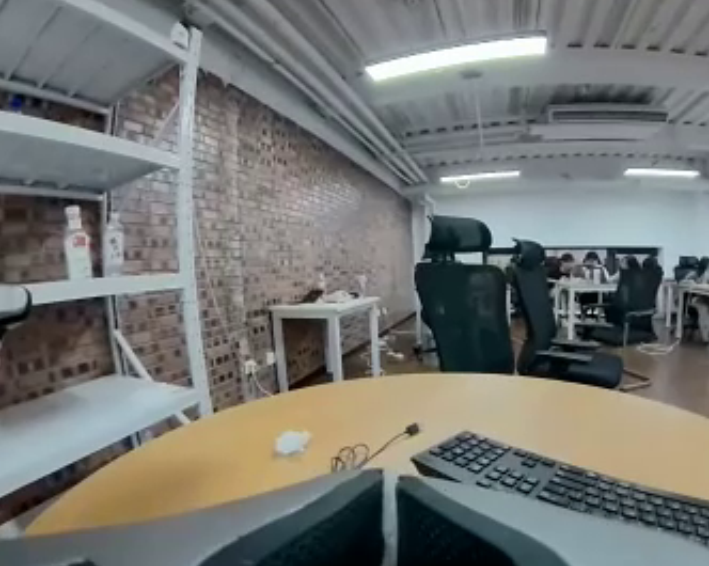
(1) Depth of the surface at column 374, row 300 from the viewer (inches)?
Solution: 107.0 in
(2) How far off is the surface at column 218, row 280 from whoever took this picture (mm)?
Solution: 1958 mm
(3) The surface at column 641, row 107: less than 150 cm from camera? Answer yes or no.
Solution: no
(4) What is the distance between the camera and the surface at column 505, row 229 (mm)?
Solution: 4584 mm
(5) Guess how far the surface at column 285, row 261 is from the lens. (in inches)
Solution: 101.2 in
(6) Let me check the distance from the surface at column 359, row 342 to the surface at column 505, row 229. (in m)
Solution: 2.831 m
